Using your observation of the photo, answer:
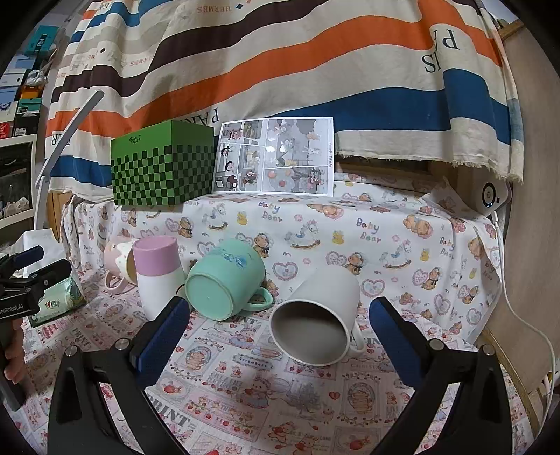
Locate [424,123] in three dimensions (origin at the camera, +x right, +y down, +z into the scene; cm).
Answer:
(21.0, -16.3, 22.9)

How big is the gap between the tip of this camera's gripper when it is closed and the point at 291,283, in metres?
0.193

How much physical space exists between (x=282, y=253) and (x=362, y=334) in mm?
159

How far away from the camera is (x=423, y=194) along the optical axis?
334mm

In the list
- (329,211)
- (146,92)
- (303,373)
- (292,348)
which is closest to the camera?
(303,373)

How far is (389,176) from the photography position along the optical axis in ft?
1.171

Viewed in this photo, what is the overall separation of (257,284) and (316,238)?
105 mm

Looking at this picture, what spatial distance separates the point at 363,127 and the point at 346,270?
0.232m

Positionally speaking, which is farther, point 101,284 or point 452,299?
point 101,284

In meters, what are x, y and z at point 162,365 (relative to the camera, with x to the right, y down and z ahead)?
(-0.049, 0.054, 0.068)

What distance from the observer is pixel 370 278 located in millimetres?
287

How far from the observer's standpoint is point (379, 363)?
0.633 ft

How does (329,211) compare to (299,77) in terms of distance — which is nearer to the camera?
(329,211)

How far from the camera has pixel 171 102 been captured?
348 millimetres

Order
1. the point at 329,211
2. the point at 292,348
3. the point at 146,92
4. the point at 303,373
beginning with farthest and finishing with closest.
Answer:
the point at 146,92, the point at 329,211, the point at 292,348, the point at 303,373

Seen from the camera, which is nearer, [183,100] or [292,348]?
[292,348]

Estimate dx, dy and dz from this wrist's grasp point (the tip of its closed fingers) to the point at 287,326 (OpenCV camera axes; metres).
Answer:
(0.007, 0.068, 0.104)

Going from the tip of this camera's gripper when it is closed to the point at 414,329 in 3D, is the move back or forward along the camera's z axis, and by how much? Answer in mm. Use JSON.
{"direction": "back", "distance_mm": 57}

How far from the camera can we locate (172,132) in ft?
0.868

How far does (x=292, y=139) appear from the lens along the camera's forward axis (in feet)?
1.234

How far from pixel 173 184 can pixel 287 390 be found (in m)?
0.307

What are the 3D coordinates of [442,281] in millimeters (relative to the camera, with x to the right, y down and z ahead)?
(247, 69, 254)

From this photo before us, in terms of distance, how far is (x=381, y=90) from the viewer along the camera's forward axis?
9.53 inches

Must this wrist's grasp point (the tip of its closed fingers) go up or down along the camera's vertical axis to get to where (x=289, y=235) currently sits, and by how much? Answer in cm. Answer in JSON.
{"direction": "up", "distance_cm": 3.7}

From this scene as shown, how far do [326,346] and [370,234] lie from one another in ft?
0.492

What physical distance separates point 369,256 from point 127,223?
0.441 metres

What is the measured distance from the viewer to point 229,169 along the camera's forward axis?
0.394 metres
